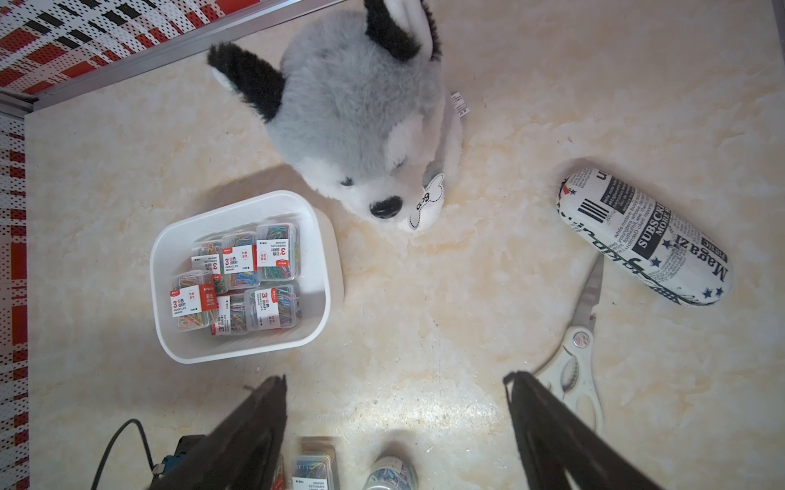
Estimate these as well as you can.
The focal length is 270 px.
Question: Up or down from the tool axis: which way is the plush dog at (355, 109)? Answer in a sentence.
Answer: You'd move up.

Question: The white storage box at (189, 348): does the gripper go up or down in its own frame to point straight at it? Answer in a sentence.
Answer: The gripper should go down.

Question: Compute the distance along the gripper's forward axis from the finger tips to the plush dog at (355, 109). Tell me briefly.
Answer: Around 8.7 cm to go.

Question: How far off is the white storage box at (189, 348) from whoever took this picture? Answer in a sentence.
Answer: It's roughly 35.5 cm from the lens.

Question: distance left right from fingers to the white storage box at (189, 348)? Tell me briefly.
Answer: About 26.9 cm to the left.

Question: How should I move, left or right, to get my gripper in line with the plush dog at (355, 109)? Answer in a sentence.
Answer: The answer is left.

